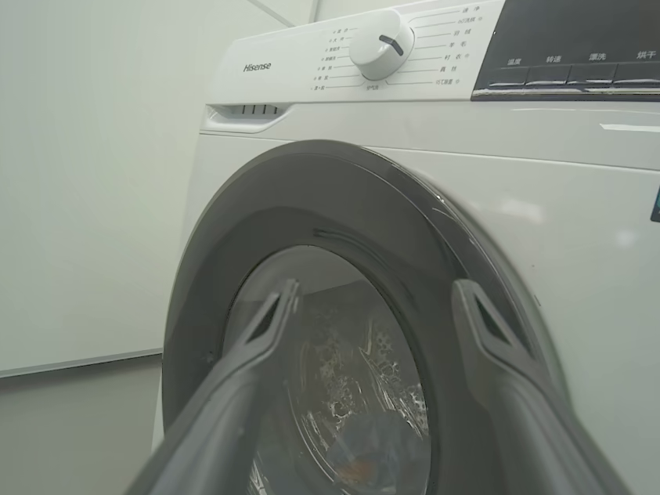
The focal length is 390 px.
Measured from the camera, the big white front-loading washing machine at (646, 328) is 16.5 centimeters away.
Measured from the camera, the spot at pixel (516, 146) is 21.1 centimeters away.
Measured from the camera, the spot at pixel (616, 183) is 17.6 centimeters away.
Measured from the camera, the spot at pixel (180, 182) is 112.4 centimeters away.
